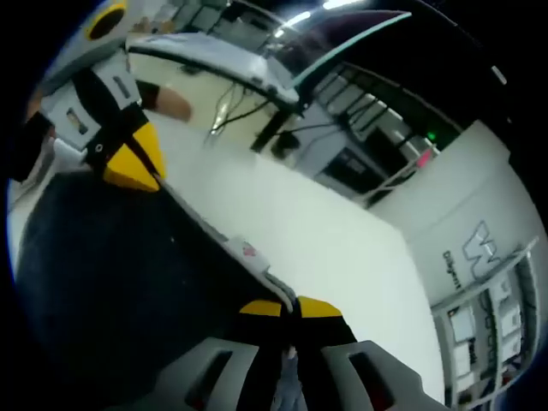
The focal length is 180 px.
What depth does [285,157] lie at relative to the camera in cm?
203.8

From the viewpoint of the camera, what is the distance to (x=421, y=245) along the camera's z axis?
1809 mm

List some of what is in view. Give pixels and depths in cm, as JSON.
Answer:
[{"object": "small label", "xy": [247, 251], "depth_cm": 11.9}]

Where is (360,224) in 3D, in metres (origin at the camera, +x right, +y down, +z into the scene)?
(0.192, 0.030, 0.443)

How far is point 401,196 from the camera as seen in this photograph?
2061mm

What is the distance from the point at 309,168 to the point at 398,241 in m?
1.490

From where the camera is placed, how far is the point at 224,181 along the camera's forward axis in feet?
0.748

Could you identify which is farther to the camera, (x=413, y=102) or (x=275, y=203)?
(x=413, y=102)

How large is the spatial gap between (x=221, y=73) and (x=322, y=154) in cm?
183.5

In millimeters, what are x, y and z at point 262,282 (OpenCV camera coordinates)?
(-13, 40, 100)

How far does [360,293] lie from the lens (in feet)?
0.907

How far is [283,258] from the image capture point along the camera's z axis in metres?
0.219

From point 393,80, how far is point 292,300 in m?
4.747

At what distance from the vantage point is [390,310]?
307mm

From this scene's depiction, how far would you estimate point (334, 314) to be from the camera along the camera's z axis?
8.0 cm

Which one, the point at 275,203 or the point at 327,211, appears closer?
the point at 275,203

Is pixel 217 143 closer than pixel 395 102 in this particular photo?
Yes

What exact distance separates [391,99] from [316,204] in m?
4.203
